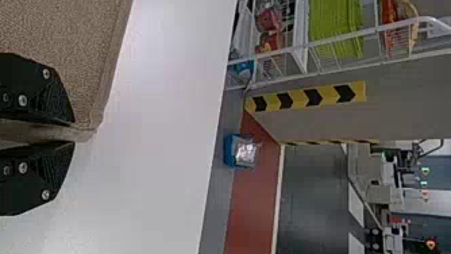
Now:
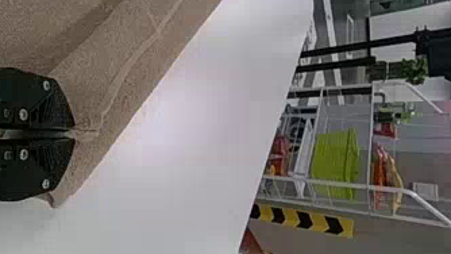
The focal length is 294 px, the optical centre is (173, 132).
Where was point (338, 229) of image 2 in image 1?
[349, 95]
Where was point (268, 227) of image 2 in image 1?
[277, 116]
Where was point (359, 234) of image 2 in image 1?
[373, 94]
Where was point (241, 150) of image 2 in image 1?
out of view
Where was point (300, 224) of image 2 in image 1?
[309, 103]
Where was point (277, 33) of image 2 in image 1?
out of view
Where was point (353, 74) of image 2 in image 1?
out of view
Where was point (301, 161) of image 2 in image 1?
[298, 35]
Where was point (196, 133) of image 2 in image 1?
out of view
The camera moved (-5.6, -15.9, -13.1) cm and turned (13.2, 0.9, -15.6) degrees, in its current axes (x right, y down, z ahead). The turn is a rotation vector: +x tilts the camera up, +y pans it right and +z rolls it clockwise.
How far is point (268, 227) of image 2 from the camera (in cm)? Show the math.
In image 1: (277, 116)
Lens distortion: small
Corrected for the turn = (277, 116) rotated by (-13.2, -0.9, 15.6) degrees = (266, 212)
Shift in y = 212 - 227 = -15 px
Pixels from centre = 212 - 132 = 80 px
Depth = (focal length * move down - pixels from centre * move ahead) / shift = (294 * (-15.9) - 80 * (-13.1)) / (-15) = (-4674.6 - (-1048)) / (-15) = -3626.6 / (-15) = 241.8 cm
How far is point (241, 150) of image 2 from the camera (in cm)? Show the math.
In image 1: out of view, so can't triangulate
Depth by eye: about 53.6 cm
